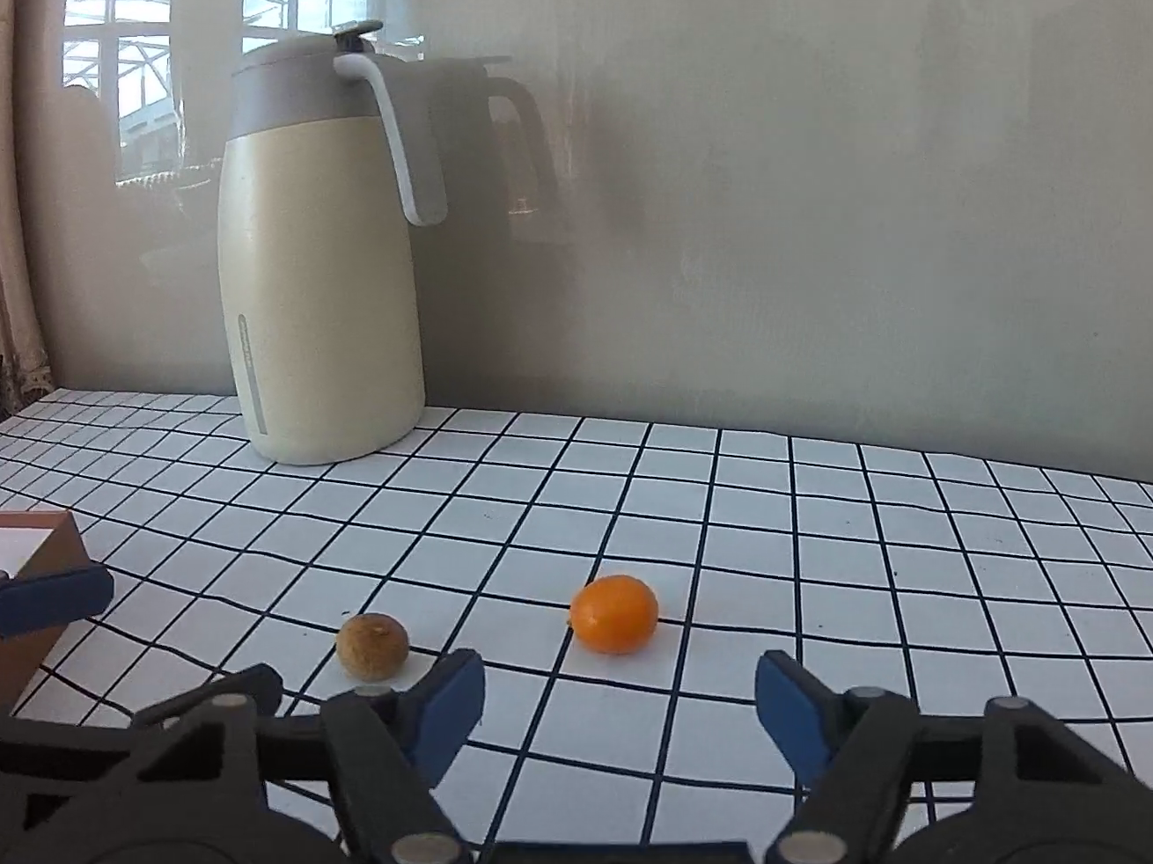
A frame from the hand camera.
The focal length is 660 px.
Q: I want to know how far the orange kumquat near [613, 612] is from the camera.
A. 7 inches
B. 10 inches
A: B. 10 inches
